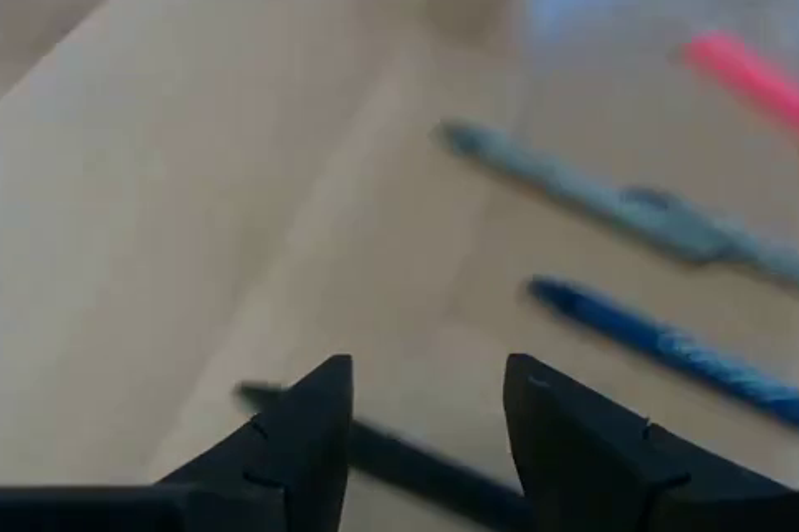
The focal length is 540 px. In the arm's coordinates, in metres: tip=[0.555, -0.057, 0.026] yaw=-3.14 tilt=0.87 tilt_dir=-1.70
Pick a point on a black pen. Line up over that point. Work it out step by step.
Black pen: pixel (414, 466)
Where the gripper would land: (407, 417)
Gap right in the picture ≈ 0.001 m
Gap up in the picture ≈ -0.012 m
Picture right, in the arm's axes = (cos(yaw), sin(yaw)) = (cos(-3.14), sin(-3.14)) = (-1.000, -0.002)
Picture up, in the arm's axes = (-sin(yaw), cos(yaw)) = (0.002, -1.000)
Move = gap right * picture right + gap up * picture up = 0.001 * (-1.000, -0.002) + (-0.012) * (0.002, -1.000) = (-0.001, 0.012) m
Target = tip + move = (0.555, -0.057) + (-0.001, 0.012) = (0.554, -0.045) m
Distance to move = sqrt((-0.001)^2 + 0.012^2) = 0.012 m
Already lined up (within 0.02 m)? 0.012 < 0.02, so yes
